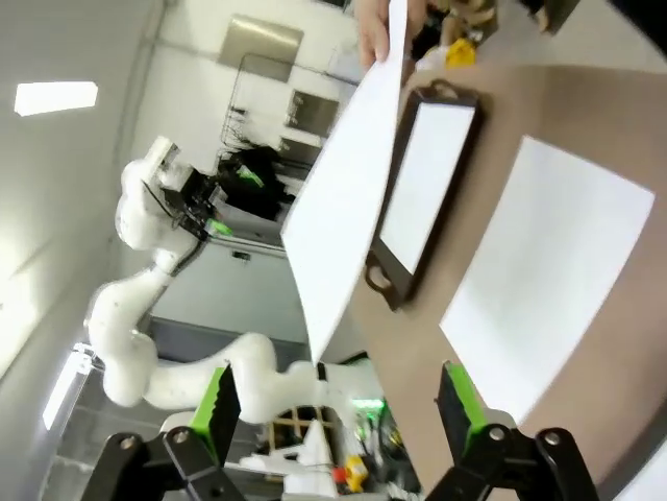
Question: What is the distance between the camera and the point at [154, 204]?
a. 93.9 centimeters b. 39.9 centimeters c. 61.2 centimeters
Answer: c.

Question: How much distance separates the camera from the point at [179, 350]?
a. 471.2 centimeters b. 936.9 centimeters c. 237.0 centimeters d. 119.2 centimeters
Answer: a.

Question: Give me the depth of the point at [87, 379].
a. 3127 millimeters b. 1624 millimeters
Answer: a.

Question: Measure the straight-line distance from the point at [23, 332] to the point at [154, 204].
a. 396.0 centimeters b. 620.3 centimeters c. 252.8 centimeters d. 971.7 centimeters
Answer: c.

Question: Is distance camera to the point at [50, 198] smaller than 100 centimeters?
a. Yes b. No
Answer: b.

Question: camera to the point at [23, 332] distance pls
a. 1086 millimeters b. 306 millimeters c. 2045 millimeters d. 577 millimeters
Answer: c.

